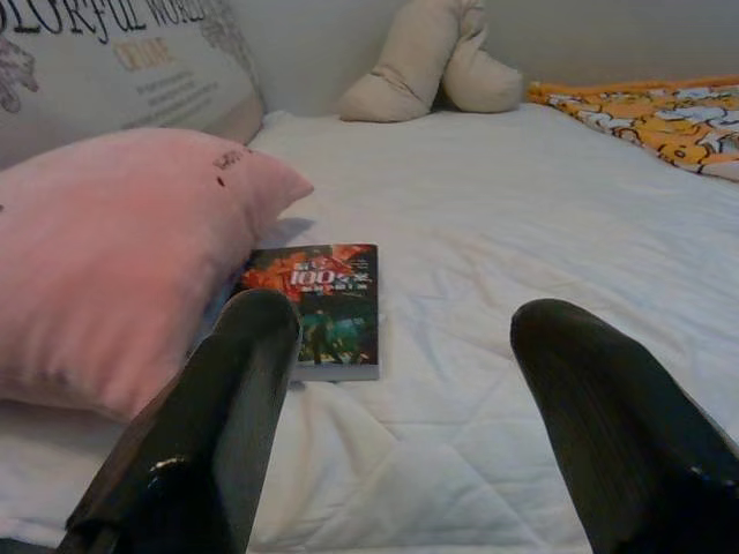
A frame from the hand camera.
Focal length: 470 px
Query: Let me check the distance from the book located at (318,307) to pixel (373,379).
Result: It comes to 9 cm.
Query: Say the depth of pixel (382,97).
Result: The camera is 112 cm from pixel (382,97).
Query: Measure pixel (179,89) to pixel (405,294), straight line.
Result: Roughly 62 cm.
